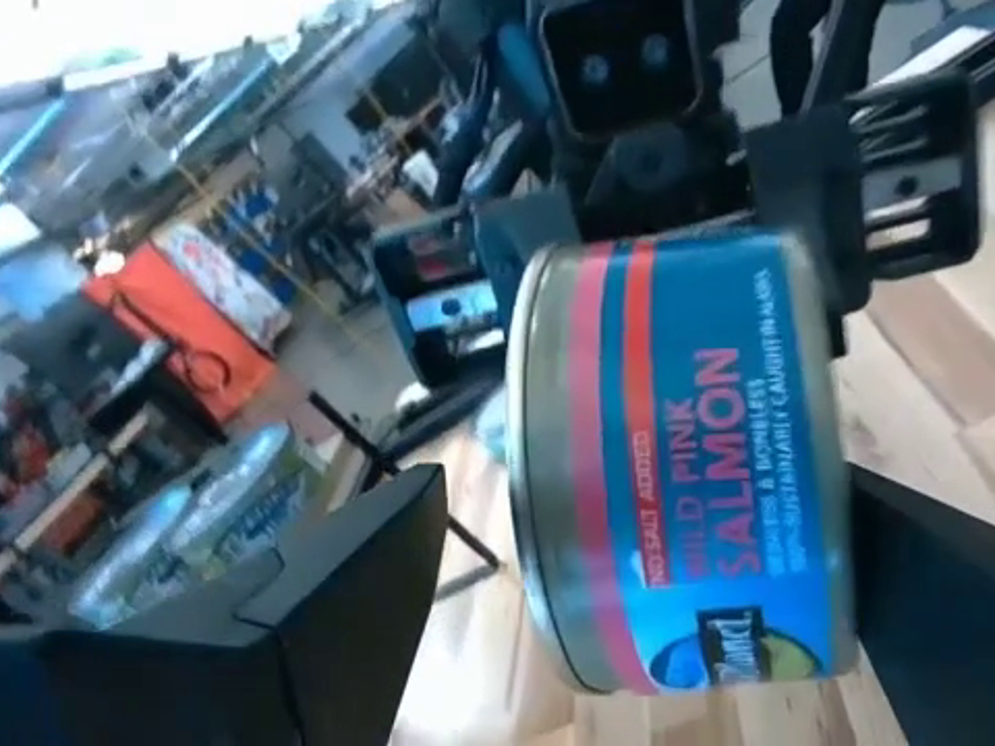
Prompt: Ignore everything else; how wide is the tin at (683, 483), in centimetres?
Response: 4.3

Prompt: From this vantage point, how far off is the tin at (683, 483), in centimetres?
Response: 8.8

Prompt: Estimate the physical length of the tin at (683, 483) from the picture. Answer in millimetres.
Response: 66

